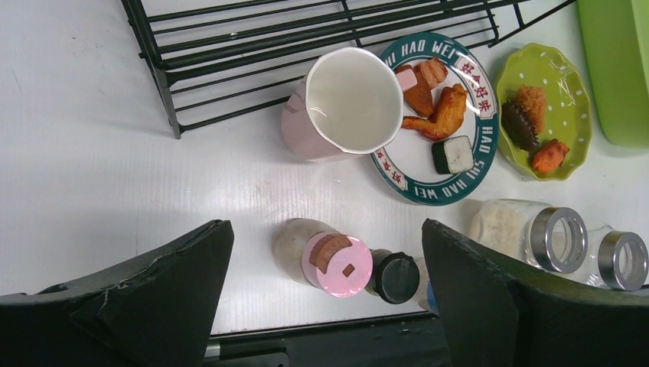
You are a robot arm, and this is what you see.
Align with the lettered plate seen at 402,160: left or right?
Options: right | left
right

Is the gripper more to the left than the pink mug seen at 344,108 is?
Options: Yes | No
Yes

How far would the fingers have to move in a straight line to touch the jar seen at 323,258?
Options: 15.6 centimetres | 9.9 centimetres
9.9 centimetres

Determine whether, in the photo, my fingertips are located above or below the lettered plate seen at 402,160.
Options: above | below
below

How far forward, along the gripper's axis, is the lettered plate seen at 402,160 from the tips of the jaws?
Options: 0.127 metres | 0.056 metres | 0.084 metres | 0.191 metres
0.191 metres

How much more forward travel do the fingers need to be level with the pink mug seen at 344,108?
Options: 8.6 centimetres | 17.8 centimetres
17.8 centimetres

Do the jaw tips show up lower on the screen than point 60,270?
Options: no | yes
no

